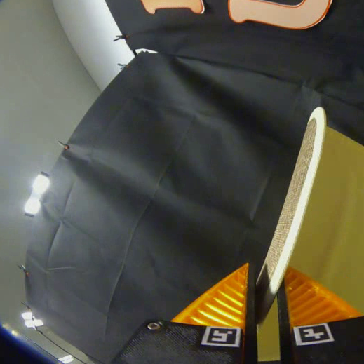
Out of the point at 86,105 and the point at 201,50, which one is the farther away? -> The point at 86,105 is the farther one.
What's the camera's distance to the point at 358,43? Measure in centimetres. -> Estimated at 39.3 cm.
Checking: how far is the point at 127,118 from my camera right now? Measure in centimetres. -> The point at 127,118 sits about 102.3 cm away.
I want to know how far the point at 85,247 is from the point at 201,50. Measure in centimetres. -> My estimate is 110.1 cm.
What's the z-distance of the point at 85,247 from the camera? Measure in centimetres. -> 90.7 cm from the camera.
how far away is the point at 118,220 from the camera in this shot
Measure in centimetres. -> It's about 89.0 cm away.
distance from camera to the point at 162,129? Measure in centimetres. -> Looks like 94.3 cm.
